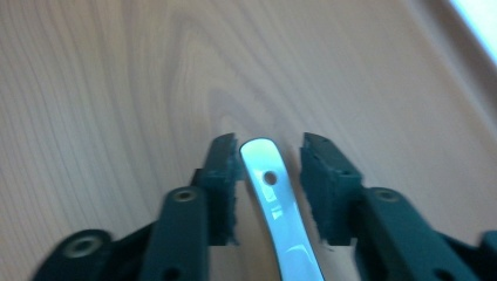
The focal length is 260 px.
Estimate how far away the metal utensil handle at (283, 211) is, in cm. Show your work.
Physical size ≈ 1.6 cm
Endpoints: (265, 217), (297, 207)
Size in pixels = √((297 - 265)² + (217 - 207)²) = 34 px
Distance from the camera = focal length × physical size / size in pixels = 260 × 1.6 / 34 = 12.2 cm
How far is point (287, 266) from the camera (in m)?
0.11
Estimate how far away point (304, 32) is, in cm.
13.5
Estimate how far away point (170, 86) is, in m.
0.13
